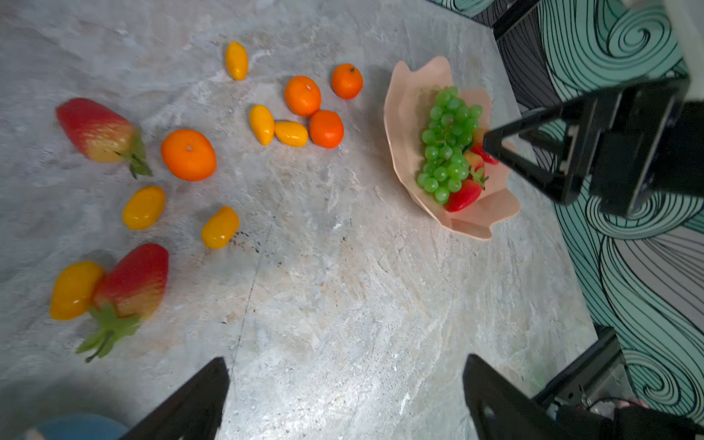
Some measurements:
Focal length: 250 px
### For the TCP to reach the fruit bowl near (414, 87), what translation is needed in the TCP frame? No need to be exact. Use a full sentence.
The arm brings its fingertips to the fruit bowl by translating the gripper 10 cm right, 9 cm up and 34 cm forward.

### From the tips of the fingers, how far forward along the approach axis is the red strawberry near (460, 199)? No need to be exact. Use a full sentence.
Counting only the direction the gripper points, the red strawberry near (460, 199) is ahead of the jaw tips by 25 cm.

### The red strawberry near (460, 199) left of the gripper?
No.

